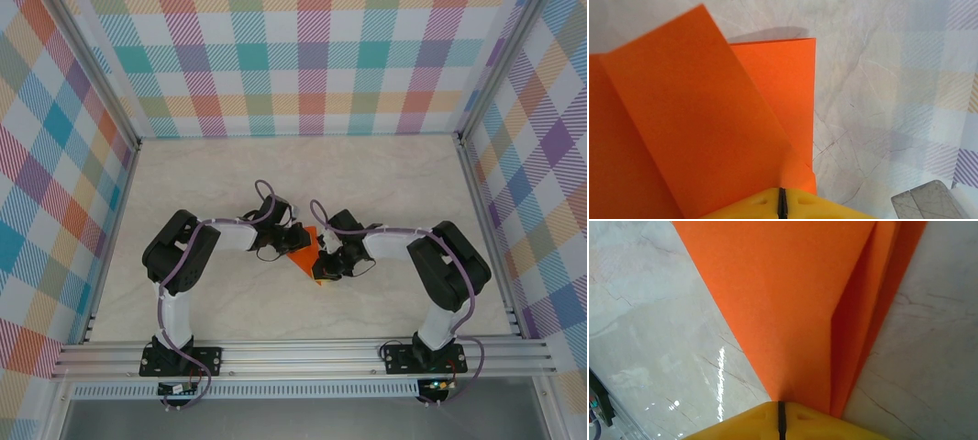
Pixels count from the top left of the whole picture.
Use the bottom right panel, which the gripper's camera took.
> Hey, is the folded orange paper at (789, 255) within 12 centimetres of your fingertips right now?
Yes
